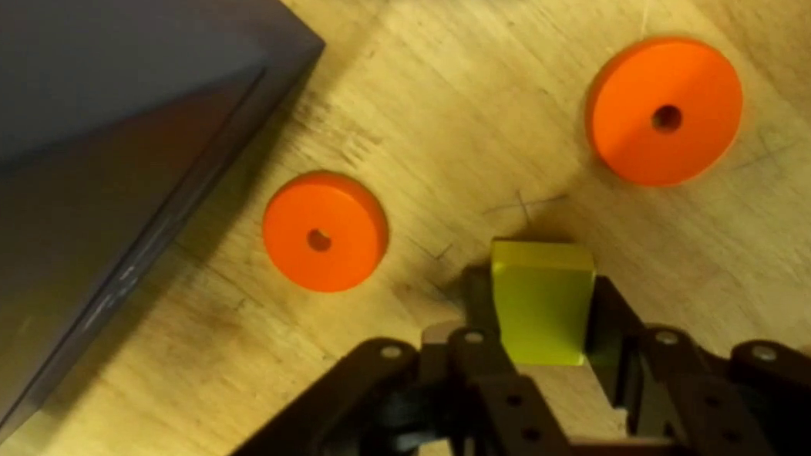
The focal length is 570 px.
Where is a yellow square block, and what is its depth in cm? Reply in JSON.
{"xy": [543, 305], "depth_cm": 15.7}
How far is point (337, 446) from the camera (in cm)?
9.4
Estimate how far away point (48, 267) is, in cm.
9.0
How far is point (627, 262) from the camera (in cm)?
16.8
